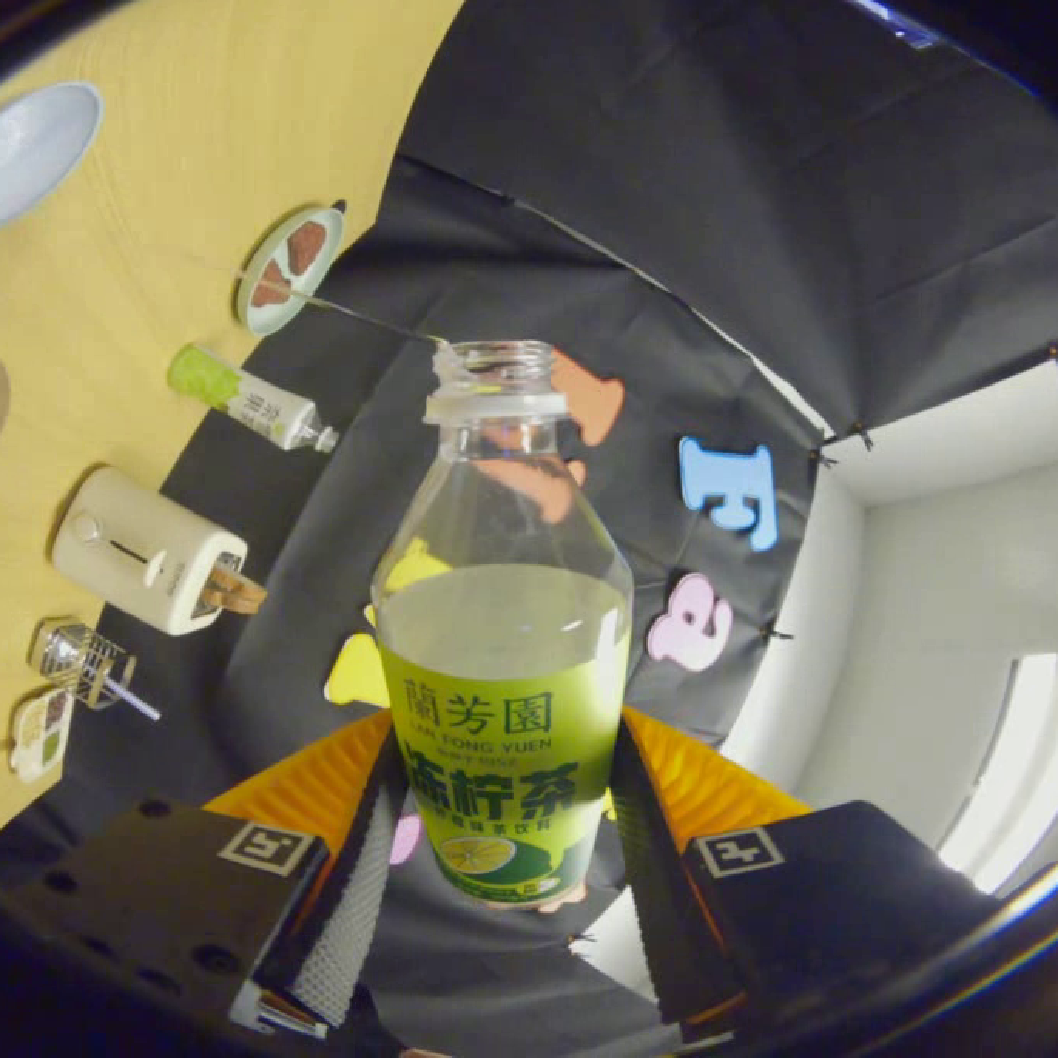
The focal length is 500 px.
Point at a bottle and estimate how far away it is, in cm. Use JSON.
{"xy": [505, 574], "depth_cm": 10.2}
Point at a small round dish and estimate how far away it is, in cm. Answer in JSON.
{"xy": [292, 261], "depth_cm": 55.7}
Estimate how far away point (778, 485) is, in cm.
117.9
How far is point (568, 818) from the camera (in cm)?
11.2
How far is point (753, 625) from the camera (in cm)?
113.9
